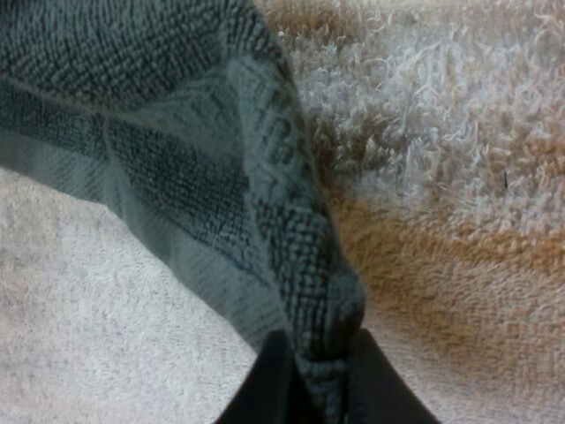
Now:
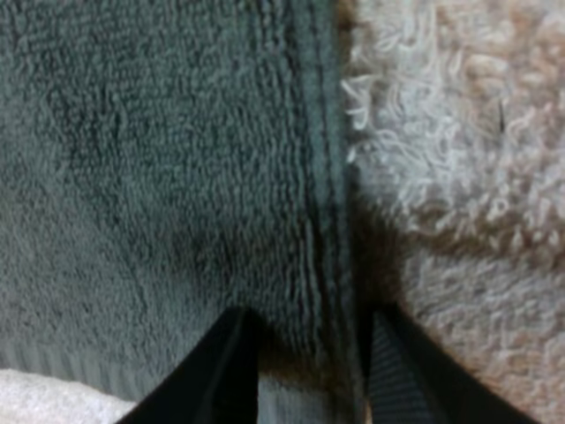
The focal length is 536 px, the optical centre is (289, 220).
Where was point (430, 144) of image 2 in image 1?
[467, 192]
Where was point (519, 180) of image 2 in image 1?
[515, 212]
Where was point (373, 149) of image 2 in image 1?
[436, 194]
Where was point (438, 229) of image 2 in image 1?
[469, 240]
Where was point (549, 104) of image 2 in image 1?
[530, 174]
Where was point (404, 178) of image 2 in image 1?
[452, 211]
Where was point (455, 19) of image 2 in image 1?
[485, 130]
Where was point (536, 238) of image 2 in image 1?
[523, 245]
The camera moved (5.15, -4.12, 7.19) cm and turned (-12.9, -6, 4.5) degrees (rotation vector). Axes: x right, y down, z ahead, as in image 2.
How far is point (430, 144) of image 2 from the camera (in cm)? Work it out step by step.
Match in image 1: (467, 192)
Lens distortion: small
With the camera's turn undone = (467, 192) rotated by (12.9, 6, -4.5) degrees = (533, 46)
Parallax in x = 533 - 430 = 103 px
Pixels from centre = 533 - 289 = 244 px
Depth = (focal length × move right - pixels from centre × move ahead) / parallax = (536 × 5.15 - 244 × 7.19) / 103 = (2760.4 - 1754.36) / 103 = 1006.04 / 103 = 9.8 cm
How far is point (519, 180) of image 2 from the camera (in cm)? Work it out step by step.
Match in image 1: (515, 212)
Lens distortion: small
With the camera's turn undone = (515, 212) rotated by (12.9, 6, -4.5) degrees = (587, 63)
Parallax in y = 63 - 180 = -117 px
Pixels from centre = 63 - 220 = -157 px
Depth = (focal length × move down - pixels from centre × move ahead) / parallax = (536 × (-4.12) - (-157) × 7.19) / (-117) = (-2208.32 - (-1128.83)) / (-117) = -1079.49 / (-117) = 9.2 cm
